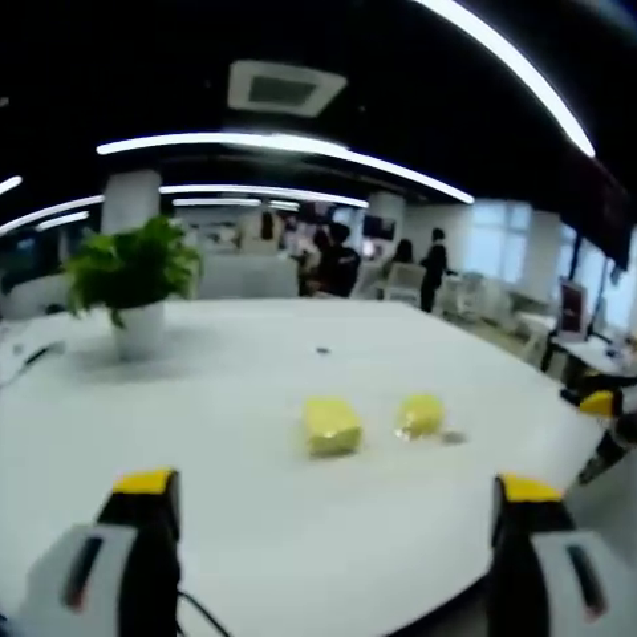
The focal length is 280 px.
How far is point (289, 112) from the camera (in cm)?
195.8
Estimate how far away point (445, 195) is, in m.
4.704
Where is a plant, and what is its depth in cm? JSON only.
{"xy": [132, 268], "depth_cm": 42.9}
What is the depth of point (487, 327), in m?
4.039
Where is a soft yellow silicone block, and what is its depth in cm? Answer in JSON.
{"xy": [332, 424], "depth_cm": 36.4}
